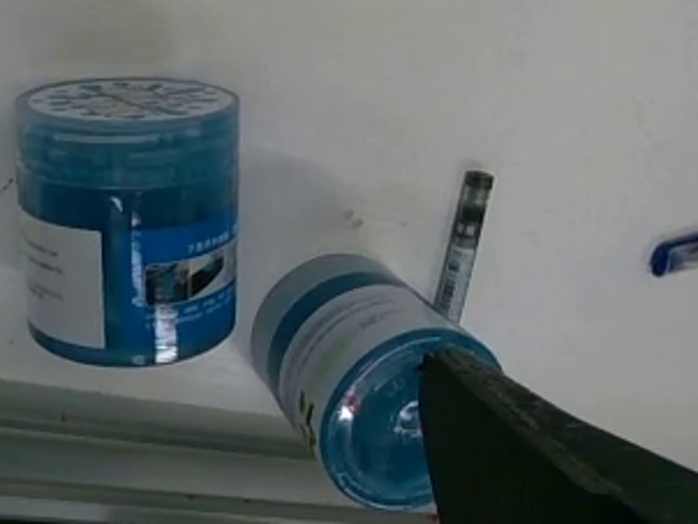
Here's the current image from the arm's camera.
From this vantage point, how far off is the point at <523, 497>?
4.1 inches.
Compute the depth of the point at <146, 266> in camera coordinates.
9.3 inches.
Distance from camera: which is greater, the point at <216, 171> or the point at <625, 474>?
The point at <216, 171>.
Now find how far the point at <33, 79> is from the point at <146, 266>.
3.1 inches.
